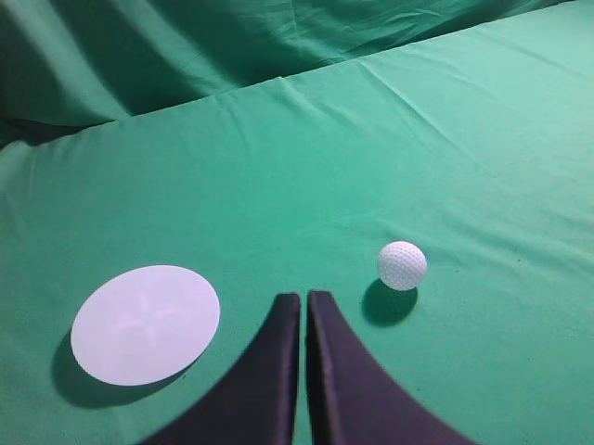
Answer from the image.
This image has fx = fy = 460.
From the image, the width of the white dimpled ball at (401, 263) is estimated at 4 cm.
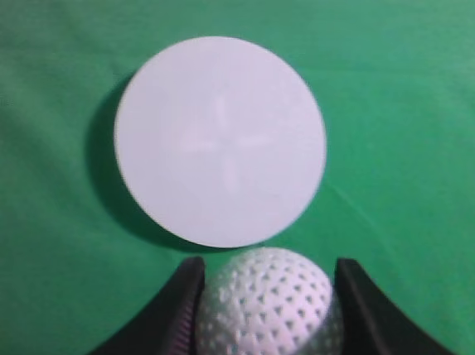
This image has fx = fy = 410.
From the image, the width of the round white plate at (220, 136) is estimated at 13 cm.
